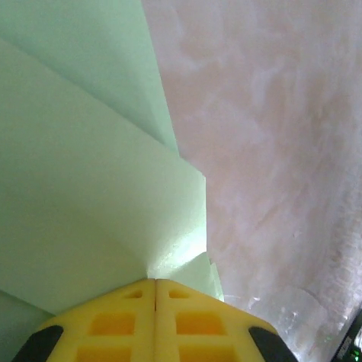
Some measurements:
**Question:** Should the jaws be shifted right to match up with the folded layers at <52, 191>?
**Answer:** No.

